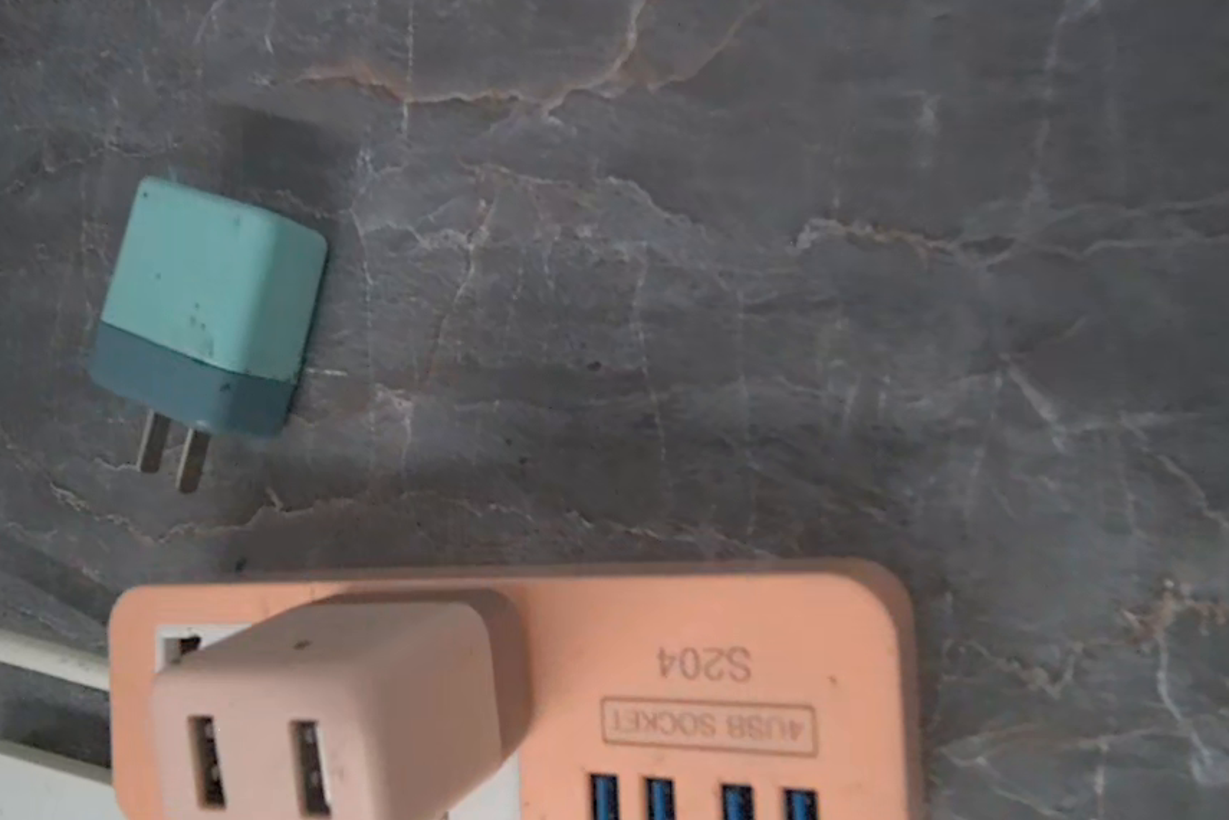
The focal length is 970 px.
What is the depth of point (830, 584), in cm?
14.3
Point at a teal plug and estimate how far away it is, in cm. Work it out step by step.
Location: (206, 318)
Endpoints: (100, 314), (298, 370)
Size in pixels = sqrt((298 - 100)^2 + (370 - 314)^2) = 206 px
Actual size: about 4.5 cm
Distance from the camera = focal length * actual size / size in pixels = 970 * 4.5 / 206 = 21.2 cm
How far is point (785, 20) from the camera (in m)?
0.18
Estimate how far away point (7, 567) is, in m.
0.27
